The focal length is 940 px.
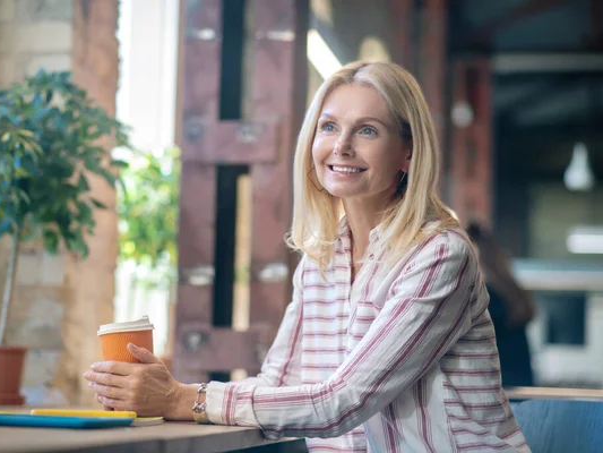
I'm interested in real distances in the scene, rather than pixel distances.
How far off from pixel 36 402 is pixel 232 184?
0.84 metres

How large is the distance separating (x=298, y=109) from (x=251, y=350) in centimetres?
72

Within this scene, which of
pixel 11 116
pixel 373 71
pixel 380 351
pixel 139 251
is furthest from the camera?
pixel 139 251

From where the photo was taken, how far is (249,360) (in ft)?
8.97

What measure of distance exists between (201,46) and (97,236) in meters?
0.65

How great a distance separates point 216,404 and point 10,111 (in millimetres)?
976

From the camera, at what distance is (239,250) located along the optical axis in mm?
3022

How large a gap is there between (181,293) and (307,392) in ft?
4.47

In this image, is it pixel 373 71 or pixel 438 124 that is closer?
pixel 373 71

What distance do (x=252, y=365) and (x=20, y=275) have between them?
71 centimetres

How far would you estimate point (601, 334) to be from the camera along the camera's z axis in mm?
9696

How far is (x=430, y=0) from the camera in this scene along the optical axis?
20.1 ft

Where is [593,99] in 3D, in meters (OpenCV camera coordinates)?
(3.52, -1.54, 11.34)

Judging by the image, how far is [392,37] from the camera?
5095 millimetres

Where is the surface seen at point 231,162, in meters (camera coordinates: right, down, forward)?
(-0.21, -0.19, 2.74)

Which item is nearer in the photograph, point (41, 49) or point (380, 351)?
point (380, 351)

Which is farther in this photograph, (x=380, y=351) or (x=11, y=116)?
(x=11, y=116)

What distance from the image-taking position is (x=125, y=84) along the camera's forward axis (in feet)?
23.9

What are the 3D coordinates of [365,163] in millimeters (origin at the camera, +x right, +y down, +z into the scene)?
(118, -115, 1713)

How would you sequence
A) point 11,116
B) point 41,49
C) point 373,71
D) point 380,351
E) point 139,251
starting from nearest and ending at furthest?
point 380,351 < point 373,71 < point 11,116 < point 41,49 < point 139,251

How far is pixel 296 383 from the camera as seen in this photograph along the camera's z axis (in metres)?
1.83

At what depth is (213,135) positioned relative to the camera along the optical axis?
2759mm

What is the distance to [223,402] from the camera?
1.47 m
